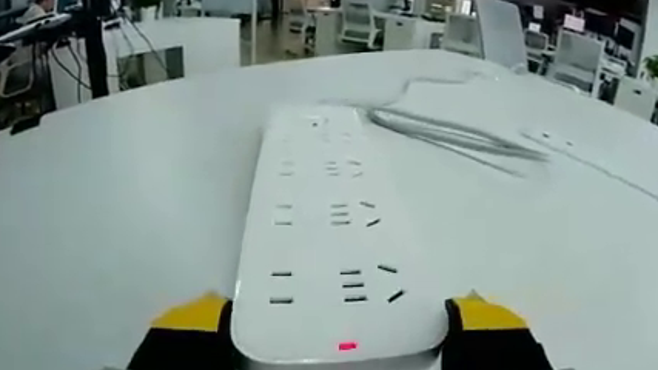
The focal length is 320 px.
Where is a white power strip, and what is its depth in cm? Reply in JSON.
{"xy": [338, 312], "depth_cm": 8.9}
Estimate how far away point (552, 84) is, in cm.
76.1
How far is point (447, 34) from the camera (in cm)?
320.0
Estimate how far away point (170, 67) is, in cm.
174.0
